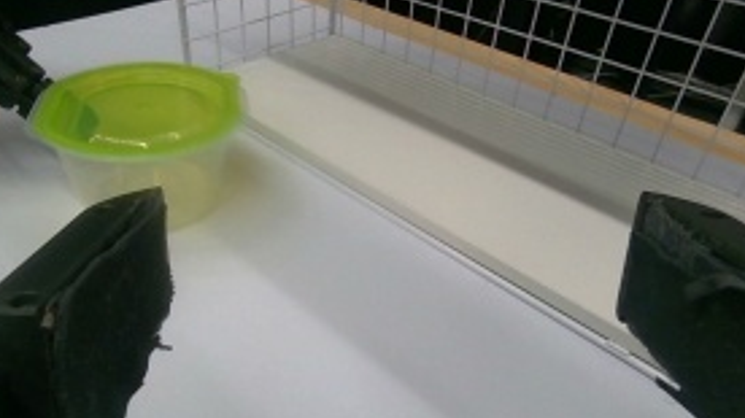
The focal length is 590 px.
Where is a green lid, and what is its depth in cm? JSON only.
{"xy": [149, 109], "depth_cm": 35.1}
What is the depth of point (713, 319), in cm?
7.4
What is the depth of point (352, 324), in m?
0.274
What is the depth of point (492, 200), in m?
0.335
